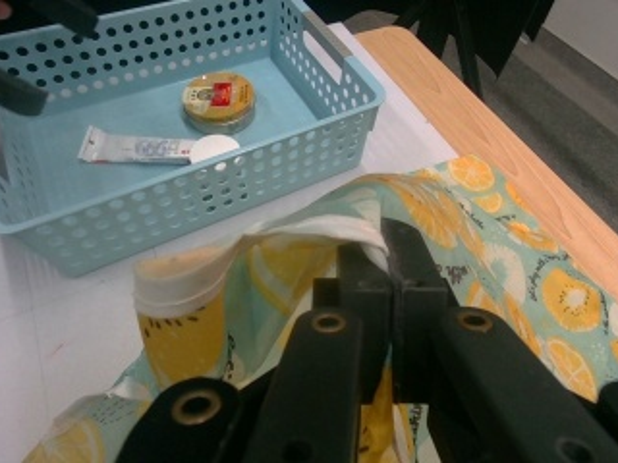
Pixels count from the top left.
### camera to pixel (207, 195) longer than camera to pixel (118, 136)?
nope

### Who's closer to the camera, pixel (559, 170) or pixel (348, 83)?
pixel (348, 83)

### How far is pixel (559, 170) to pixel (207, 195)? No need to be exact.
1270 millimeters

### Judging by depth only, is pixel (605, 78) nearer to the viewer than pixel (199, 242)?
nope

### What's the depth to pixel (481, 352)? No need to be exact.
62 millimeters

